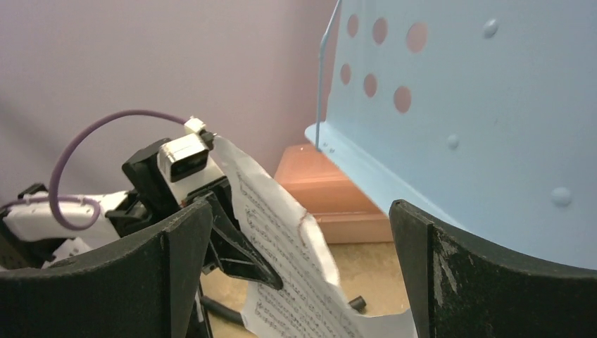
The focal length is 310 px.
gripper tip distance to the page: 18.5 centimeters
